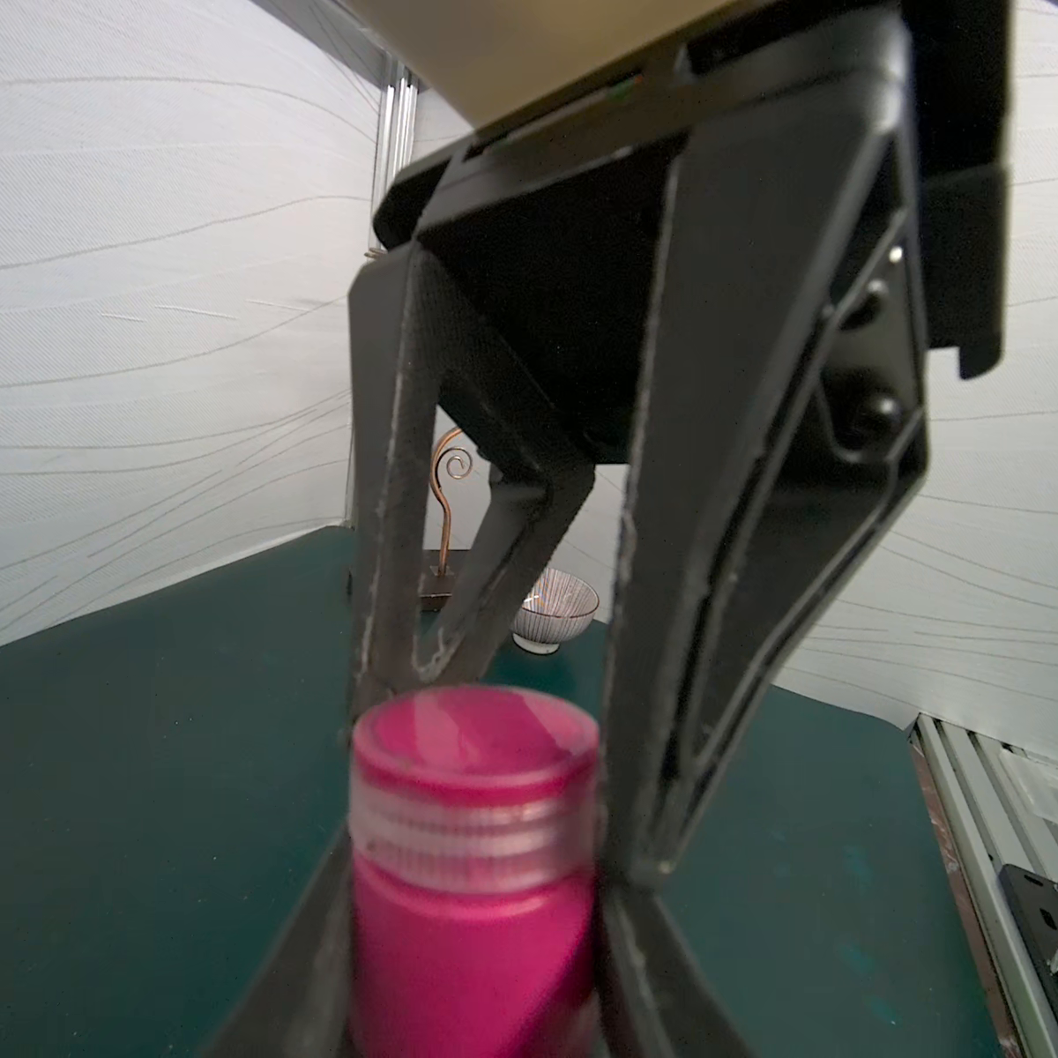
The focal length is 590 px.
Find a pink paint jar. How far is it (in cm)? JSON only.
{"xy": [461, 982], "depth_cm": 6.8}
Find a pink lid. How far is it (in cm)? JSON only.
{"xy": [461, 813], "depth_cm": 6.8}
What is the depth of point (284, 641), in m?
0.555
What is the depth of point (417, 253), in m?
0.115
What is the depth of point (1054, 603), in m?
0.561
